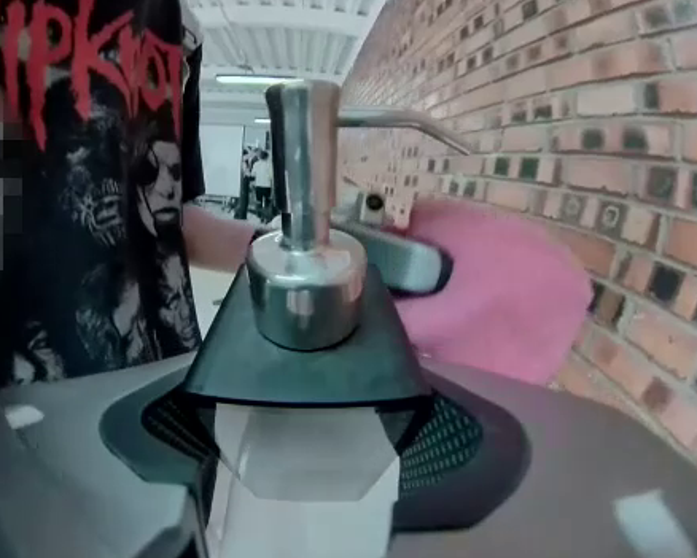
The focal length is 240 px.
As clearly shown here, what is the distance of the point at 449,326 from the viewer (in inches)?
4.63

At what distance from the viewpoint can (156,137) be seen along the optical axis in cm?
12.8

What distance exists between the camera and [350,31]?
159.9cm

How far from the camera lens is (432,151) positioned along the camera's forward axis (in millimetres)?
743

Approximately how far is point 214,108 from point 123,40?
4700 millimetres

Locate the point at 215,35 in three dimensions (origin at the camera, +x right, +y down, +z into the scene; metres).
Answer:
(-1.408, -2.632, 1.535)

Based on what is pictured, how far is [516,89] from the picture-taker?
1.230 ft

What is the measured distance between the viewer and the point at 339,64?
8.542 feet

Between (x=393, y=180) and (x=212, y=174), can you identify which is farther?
(x=212, y=174)

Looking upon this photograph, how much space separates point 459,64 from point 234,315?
87.3 centimetres

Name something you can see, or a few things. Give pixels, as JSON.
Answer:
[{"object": "soap dispenser", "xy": [304, 291]}]

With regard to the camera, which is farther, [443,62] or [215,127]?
[215,127]

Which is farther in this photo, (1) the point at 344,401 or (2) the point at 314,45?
(2) the point at 314,45

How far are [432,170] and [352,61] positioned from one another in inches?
89.32

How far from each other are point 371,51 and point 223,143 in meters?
1.916

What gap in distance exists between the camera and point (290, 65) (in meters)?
2.672

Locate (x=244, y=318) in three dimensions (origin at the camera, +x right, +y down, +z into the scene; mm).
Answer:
(-41, 17, 91)

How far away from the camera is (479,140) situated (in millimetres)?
521
